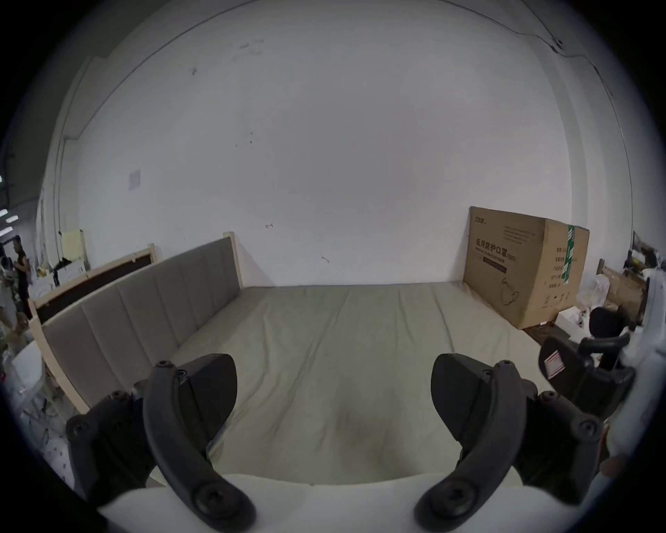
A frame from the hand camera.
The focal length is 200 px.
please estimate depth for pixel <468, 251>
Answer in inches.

42.7 in

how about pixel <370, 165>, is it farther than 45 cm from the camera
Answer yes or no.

Yes

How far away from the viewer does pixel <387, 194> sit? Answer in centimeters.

103.3 cm

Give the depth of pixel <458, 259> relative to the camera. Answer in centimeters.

112.2 cm

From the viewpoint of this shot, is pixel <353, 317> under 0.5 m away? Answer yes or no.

No

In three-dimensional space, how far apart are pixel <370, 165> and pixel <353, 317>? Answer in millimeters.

808 mm

